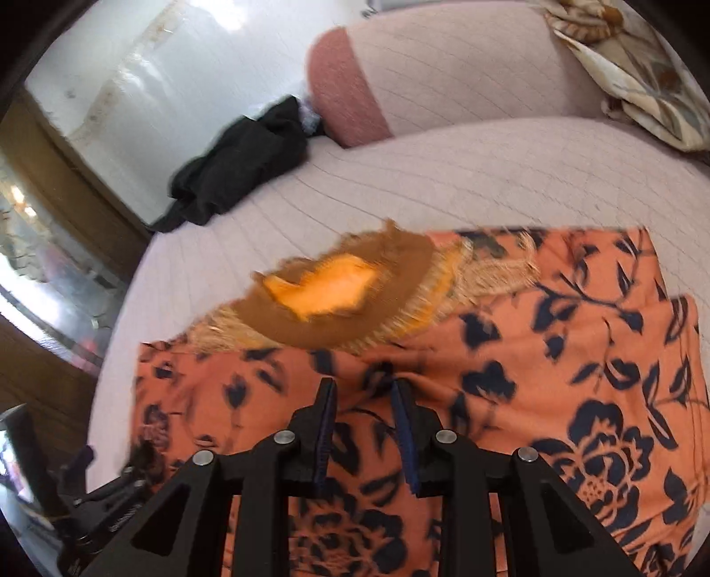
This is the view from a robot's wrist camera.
<question>the spot at pixel 159,148 further from lens than the spot at pixel 439,146
True or false?</question>
<answer>True.</answer>
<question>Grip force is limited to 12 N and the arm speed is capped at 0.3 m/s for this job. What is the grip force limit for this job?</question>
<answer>The grip force limit is 12 N.</answer>
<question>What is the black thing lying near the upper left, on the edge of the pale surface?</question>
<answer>It is a crumpled piece of black fabric.</answer>
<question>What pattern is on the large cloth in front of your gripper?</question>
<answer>Dark flowers and leaves</answer>
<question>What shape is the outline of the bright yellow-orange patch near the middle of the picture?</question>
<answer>Irregular, with ragged edges</answer>
<question>What's the distance to the spot at pixel 389,528 from the camera position? Use cm. No need to be exact. Just the number.</question>
<answer>9</answer>
<question>For this image, determine the depth of the point seen at 555,400. Use cm. No need to be exact. Just the number.</question>
<answer>9</answer>
